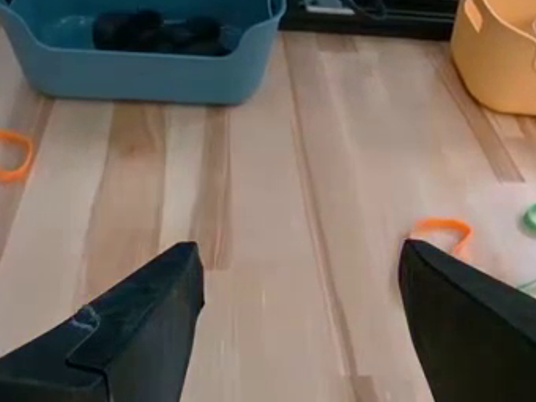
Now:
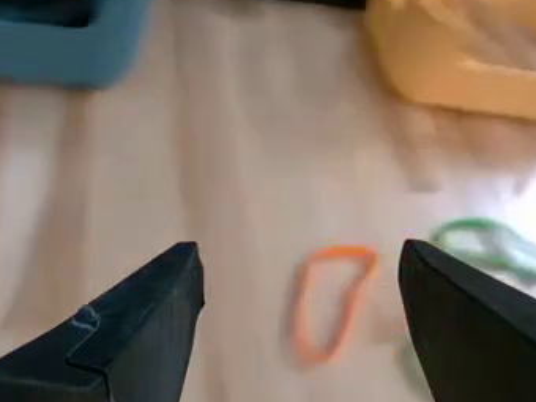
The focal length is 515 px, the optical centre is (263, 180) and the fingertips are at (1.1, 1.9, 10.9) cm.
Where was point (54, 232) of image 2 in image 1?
[208, 211]
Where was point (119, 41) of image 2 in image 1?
[247, 69]
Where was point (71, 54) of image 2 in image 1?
[212, 78]
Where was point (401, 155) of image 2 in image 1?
[490, 153]
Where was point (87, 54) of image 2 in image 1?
[223, 78]
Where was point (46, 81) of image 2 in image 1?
[194, 101]
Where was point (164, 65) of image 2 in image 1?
[282, 90]
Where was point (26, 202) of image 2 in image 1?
[185, 190]
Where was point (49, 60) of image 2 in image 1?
[200, 83]
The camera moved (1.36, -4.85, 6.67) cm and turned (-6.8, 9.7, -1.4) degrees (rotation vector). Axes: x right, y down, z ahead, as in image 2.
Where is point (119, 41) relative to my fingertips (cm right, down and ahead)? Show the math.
In image 1: (247, 69)
Lens distortion: small
With the camera's turn undone = (247, 69) rotated by (6.8, -9.7, 1.4) degrees = (160, -2)
Parallax in y = -2 - 41 = -43 px
Pixels from centre = -2 - 180 = -182 px
Depth = (focal length × move down - pixels from centre × move ahead) / parallax = (515 × (-4.85) - (-182) × 6.67) / (-43) = (-2497.75 - (-1213.94)) / (-43) = -1283.81 / (-43) = 29.9 cm
Right of the camera = (x - centre x) × depth / focal length = (119 - 263) × 29.9 / 515 = -8.4 cm
Down from the camera = (y - centre y) × depth / focal length = (41 - 180) × 29.9 / 515 = -8.1 cm
Offset = (right, down, depth) - fingertips = (-8.4, -8.1, 29.9) - (1.1, 1.9, 10.9) = (-9.5, -10.0, 19.0) cm
Between the fingers? no
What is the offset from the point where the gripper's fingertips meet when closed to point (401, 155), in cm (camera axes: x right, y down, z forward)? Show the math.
In image 1: (490, 153)
Lens distortion: small
With the camera's turn undone = (490, 153) rotated by (6.8, -9.7, 1.4) degrees = (396, 99)
Parallax in y = 99 - 155 = -56 px
Pixels from centre = 99 - 180 = -81 px
Depth = (focal length × move down - pixels from centre × move ahead) / parallax = (515 × (-4.85) - (-81) × 6.67) / (-56) = (-2497.75 - (-540.27)) / (-56) = -1957.48 / (-56) = 35.0 cm
Right of the camera = (x - centre x) × depth / focal length = (401 - 263) × 35.0 / 515 = 9.4 cm
Down from the camera = (y - centre y) × depth / focal length = (155 - 180) × 35.0 / 515 = -1.7 cm
Offset = (right, down, depth) - fingertips = (9.4, -1.7, 35.0) - (1.1, 1.9, 10.9) = (8.3, -3.6, 24.1) cm
Between the fingers? no
